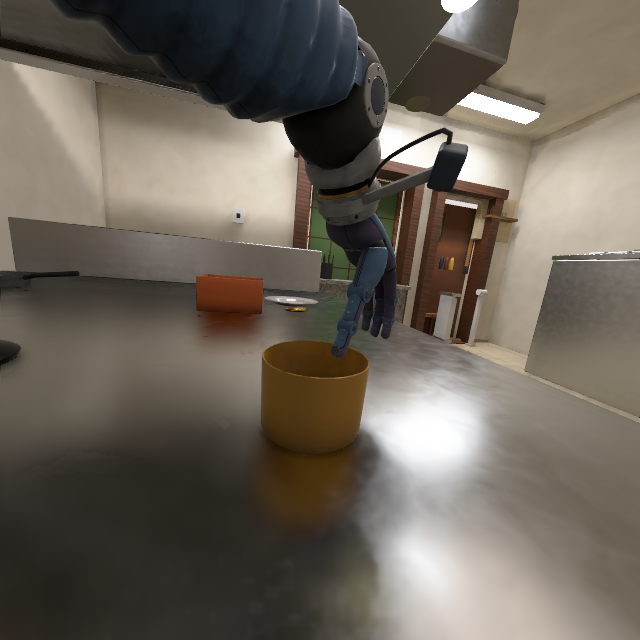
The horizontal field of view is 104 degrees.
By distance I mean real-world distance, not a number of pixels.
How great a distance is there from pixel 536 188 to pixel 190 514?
228.63 inches

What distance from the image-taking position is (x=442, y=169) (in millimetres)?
167

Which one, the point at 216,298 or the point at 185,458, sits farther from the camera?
the point at 216,298

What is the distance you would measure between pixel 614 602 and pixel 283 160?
4030mm

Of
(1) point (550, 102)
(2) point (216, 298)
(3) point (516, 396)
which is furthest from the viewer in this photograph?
(1) point (550, 102)

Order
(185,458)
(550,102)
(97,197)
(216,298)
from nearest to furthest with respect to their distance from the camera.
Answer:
1. (185,458)
2. (216,298)
3. (97,197)
4. (550,102)

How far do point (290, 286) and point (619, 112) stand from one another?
4.838 metres

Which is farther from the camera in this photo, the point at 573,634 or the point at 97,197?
the point at 97,197

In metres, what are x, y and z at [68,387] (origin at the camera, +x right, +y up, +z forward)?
(-0.321, -0.086, 0.316)

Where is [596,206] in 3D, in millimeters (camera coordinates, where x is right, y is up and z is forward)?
(3709, 1522, 3327)

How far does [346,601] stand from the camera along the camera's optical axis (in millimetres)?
135

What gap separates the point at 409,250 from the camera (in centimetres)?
388.4

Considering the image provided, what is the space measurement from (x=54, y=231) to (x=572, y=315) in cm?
469.2

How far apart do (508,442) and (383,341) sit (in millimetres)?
403

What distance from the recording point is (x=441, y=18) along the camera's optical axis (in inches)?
44.72

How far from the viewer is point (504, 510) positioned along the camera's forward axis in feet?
0.651

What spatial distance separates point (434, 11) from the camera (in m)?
1.109

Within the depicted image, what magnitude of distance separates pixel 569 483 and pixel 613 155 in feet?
16.837

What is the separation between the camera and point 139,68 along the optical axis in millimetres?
1610

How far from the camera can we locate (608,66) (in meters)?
2.678

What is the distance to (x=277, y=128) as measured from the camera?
10.729 feet

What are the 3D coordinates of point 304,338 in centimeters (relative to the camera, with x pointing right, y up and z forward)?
(-4.0, -4.7, 63.7)

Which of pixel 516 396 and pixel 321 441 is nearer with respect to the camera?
pixel 321 441
